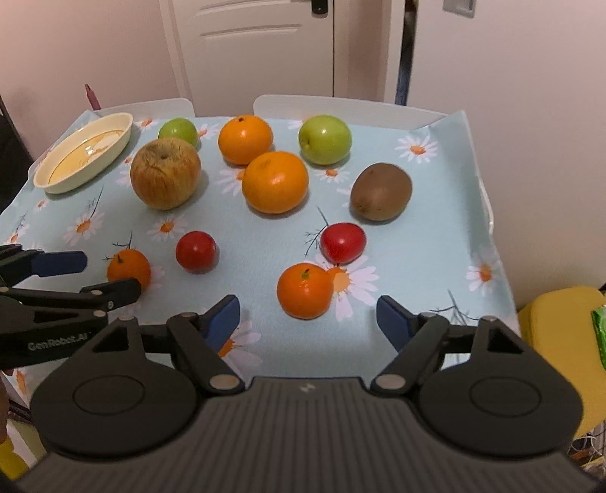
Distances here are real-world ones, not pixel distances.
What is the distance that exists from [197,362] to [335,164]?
10.44 inches

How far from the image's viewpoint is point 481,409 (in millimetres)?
41

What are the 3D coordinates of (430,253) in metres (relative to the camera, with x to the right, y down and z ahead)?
(0.102, 0.017, 0.217)

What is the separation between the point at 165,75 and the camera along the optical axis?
112.5 centimetres

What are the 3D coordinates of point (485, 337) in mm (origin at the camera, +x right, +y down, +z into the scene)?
(55, 32, 70)

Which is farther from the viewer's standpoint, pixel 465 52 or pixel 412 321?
pixel 465 52

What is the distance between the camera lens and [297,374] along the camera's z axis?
0.16 m

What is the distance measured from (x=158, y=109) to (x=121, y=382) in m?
0.47

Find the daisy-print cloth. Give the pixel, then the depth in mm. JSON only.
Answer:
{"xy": [417, 243], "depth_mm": 224}

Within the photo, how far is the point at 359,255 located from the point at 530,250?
2.000 ft

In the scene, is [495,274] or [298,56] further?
[298,56]

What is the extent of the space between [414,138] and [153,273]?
32.7 centimetres

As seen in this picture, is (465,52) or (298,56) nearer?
(465,52)

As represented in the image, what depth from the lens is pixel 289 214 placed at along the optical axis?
0.828 ft

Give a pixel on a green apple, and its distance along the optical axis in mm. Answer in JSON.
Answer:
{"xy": [325, 139], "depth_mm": 267}

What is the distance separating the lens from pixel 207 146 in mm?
334

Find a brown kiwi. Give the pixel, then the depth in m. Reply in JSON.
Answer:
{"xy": [381, 191], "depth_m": 0.222}

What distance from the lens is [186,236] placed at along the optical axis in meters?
0.20

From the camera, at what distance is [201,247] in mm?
200

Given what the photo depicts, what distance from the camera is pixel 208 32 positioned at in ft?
3.30
